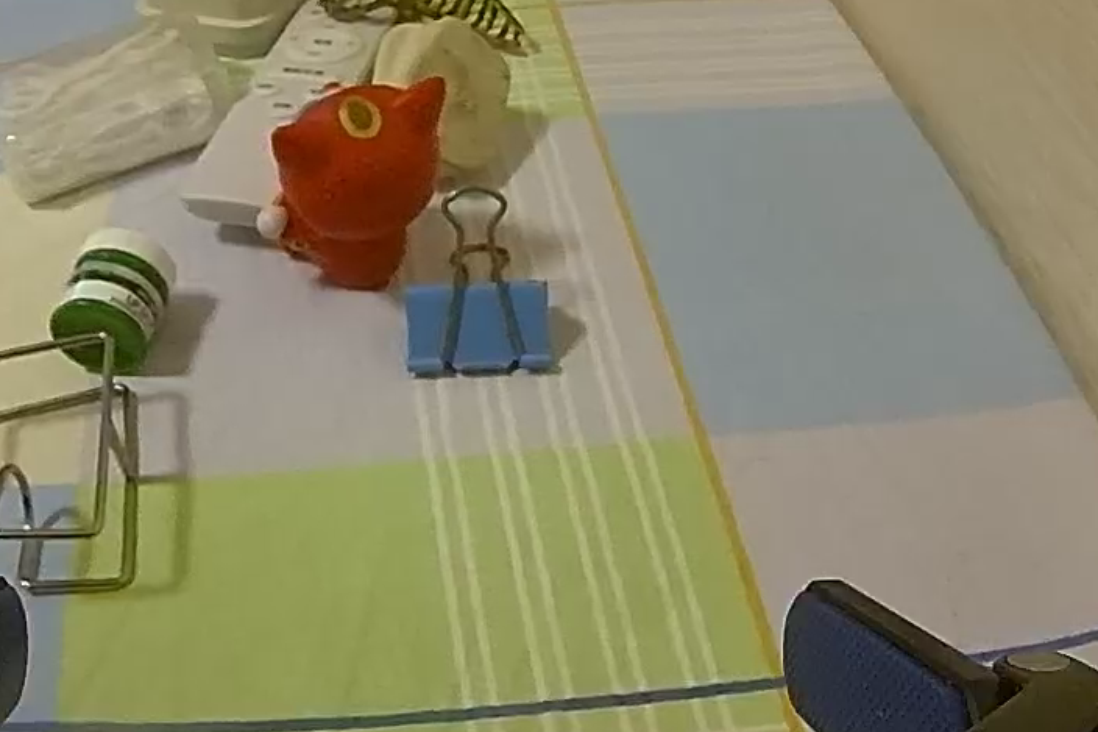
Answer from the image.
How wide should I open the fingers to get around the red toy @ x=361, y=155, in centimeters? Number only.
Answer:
4
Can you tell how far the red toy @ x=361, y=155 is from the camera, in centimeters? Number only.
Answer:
31
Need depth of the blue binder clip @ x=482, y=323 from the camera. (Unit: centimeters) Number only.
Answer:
33
